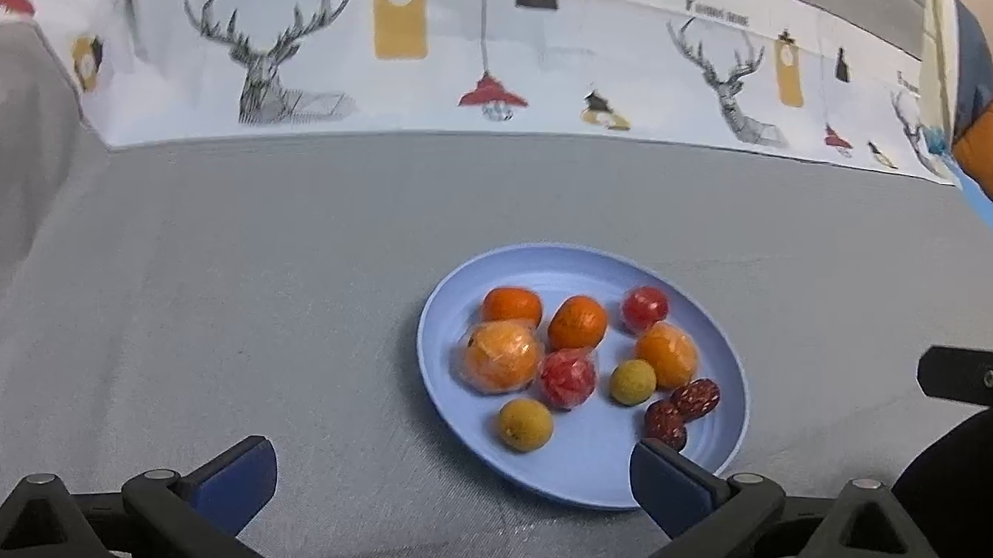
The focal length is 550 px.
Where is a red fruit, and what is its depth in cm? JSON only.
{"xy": [565, 371], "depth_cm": 29.1}
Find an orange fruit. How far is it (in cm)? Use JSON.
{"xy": [667, 347], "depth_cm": 30.6}
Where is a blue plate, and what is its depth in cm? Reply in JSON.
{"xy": [581, 467], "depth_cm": 27.4}
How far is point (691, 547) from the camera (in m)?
0.071
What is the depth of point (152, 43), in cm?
49.8
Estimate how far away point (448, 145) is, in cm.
51.5
